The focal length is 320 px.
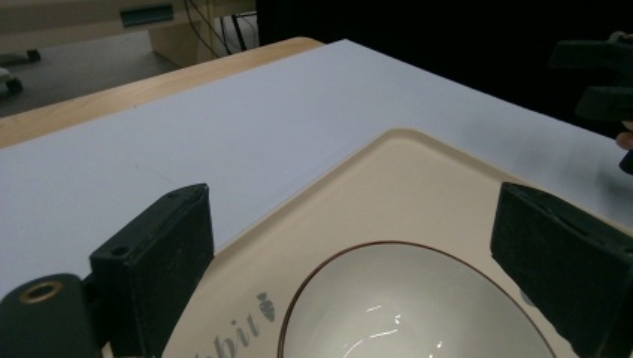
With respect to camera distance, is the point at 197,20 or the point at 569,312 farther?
the point at 197,20

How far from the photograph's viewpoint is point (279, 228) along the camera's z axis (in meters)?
0.246

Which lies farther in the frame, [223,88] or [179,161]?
[223,88]

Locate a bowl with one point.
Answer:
(406, 313)

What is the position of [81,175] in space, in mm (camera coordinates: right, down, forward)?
(-195, -3, 268)

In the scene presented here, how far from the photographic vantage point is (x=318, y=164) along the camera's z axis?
31.4 centimetres

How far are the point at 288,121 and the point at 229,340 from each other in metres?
0.242

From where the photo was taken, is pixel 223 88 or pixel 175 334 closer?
pixel 175 334

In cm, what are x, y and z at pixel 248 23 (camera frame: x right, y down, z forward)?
(-39.3, -91.7, 189.8)

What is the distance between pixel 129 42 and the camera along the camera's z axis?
5.953 feet

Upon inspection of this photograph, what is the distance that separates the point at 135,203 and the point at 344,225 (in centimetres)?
16.5

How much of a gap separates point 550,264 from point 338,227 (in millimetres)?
184

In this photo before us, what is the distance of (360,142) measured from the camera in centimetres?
35.1

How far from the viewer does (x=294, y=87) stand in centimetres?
43.0

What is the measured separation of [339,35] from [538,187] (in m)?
0.939

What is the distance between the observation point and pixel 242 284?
0.686 ft

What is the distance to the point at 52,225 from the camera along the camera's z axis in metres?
0.228

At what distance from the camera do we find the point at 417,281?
169 millimetres
